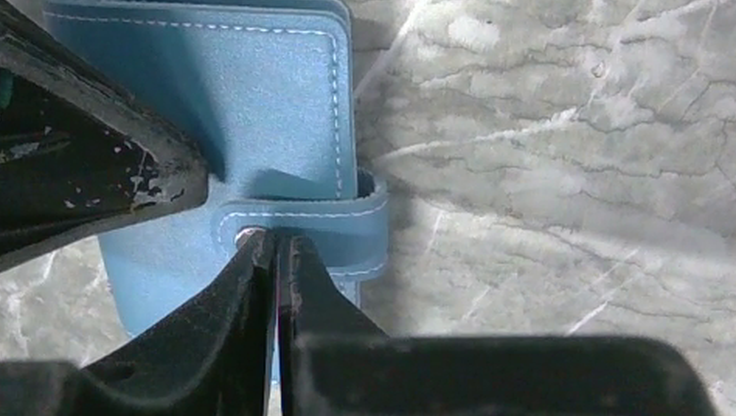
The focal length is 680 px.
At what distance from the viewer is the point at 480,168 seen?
0.509ft

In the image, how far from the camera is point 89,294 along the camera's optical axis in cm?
22.4

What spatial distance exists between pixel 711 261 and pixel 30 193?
14.3cm

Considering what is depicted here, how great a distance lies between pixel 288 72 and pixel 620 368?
0.354 ft

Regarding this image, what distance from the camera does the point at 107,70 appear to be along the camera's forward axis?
0.146 meters

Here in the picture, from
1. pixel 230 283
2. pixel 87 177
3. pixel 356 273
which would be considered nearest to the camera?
pixel 230 283

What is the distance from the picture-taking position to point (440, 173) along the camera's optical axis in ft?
0.522

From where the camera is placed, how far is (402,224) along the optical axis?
0.170 metres

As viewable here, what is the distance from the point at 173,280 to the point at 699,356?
129 millimetres

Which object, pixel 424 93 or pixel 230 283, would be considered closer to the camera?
pixel 230 283

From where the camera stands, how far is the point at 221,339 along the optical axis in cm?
8.7

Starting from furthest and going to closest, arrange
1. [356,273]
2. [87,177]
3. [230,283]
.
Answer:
[356,273]
[87,177]
[230,283]

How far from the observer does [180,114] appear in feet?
0.483

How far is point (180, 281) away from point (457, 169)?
77mm

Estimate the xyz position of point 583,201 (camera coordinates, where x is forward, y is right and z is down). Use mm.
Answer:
(153, 47, -2)

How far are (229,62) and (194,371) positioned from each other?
0.079 m

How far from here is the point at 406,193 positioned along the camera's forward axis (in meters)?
0.165

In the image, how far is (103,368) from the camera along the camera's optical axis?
76 mm

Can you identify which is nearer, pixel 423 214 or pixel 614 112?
pixel 614 112

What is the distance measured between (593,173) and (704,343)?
50 millimetres

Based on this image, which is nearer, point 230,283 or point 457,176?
point 230,283

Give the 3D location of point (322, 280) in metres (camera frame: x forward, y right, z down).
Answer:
(0.114, -0.008, 0.012)

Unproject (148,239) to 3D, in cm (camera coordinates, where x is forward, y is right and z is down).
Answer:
(17.1, -5.7, 0.8)
